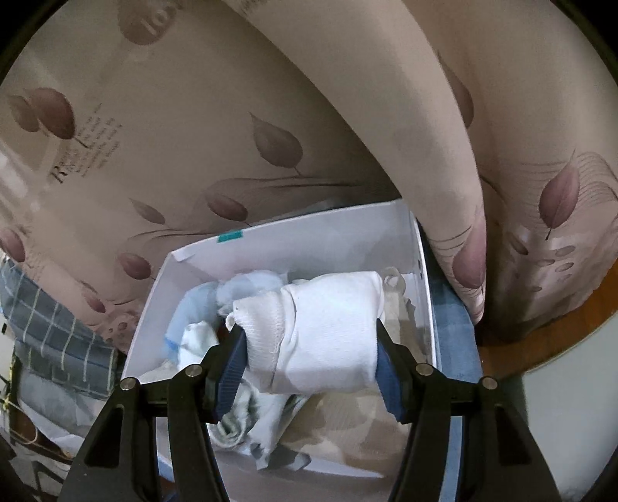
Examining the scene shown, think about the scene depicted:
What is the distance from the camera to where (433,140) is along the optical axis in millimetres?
114

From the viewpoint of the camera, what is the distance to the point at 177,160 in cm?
28.9

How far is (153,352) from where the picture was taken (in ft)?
0.746

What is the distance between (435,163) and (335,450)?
249 mm

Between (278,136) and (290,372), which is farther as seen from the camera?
(278,136)

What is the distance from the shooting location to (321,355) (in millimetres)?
102

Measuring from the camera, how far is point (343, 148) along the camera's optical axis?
0.918 feet

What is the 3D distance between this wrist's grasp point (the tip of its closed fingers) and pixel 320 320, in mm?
23

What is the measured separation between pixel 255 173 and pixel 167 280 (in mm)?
194

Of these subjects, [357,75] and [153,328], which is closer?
[357,75]

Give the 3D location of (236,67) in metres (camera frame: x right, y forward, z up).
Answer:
(-0.078, 0.187, 0.213)

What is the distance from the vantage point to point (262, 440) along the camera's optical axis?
0.544ft

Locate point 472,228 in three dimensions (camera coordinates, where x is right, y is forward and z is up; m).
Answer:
(0.137, 0.162, 0.028)

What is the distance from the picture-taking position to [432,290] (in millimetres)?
235

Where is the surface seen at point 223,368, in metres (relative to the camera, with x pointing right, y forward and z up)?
(-0.030, 0.075, -0.038)

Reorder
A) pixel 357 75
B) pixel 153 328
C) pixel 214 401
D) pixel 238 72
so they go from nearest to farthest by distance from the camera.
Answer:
pixel 214 401, pixel 357 75, pixel 238 72, pixel 153 328

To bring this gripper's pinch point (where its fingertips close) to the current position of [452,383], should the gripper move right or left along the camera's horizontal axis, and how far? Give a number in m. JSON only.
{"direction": "right", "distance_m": 0.050}

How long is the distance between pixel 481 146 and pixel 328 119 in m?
0.183

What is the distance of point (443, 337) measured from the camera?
20.0 centimetres

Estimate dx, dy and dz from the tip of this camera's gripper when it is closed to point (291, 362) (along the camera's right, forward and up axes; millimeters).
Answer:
(-8, -26, -10)

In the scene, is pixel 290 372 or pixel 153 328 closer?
pixel 290 372

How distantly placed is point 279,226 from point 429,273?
17.5 centimetres

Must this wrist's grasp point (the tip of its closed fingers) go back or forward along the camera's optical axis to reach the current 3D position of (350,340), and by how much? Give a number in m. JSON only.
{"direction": "back", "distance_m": 0.028}

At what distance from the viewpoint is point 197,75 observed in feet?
0.615

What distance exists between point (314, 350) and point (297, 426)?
0.507 feet

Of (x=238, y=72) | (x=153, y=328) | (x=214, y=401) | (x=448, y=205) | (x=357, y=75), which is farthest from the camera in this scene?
(x=153, y=328)

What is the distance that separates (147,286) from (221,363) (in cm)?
58.6
